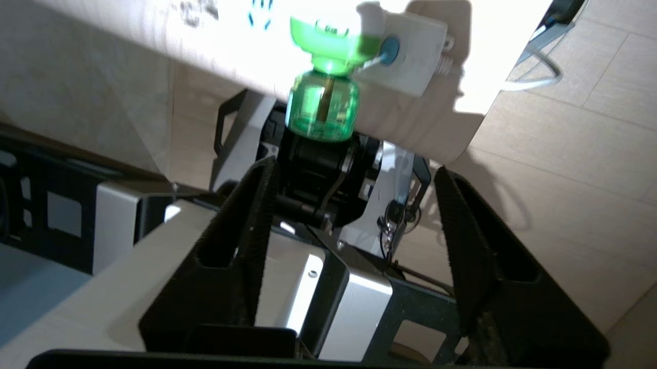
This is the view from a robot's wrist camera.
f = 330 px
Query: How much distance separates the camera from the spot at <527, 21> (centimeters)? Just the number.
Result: 26.1
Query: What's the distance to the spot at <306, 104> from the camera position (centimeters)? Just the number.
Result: 21.5
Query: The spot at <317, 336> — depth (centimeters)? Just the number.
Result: 40.1
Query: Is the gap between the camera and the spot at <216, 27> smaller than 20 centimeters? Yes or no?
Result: no
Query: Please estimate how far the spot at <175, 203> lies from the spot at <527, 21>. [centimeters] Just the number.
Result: 40.8
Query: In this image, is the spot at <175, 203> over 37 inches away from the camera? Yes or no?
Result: no
